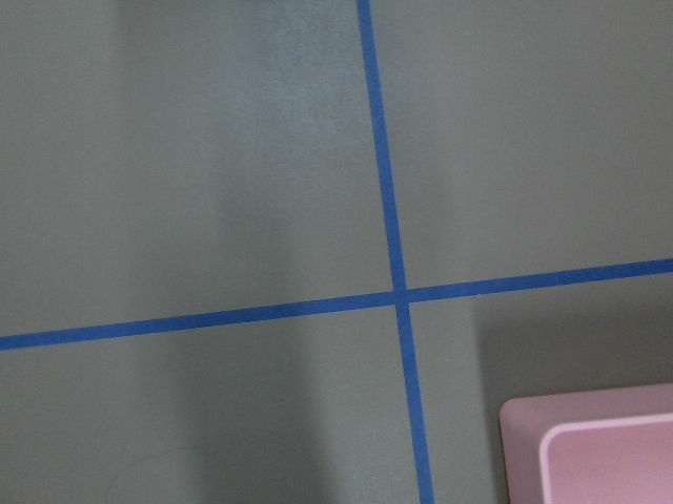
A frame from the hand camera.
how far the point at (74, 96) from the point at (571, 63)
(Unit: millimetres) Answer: approximately 383 mm
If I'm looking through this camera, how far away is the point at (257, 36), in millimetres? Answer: approximately 377 mm
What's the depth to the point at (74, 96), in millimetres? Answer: approximately 377 mm
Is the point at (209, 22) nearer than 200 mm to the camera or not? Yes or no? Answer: no
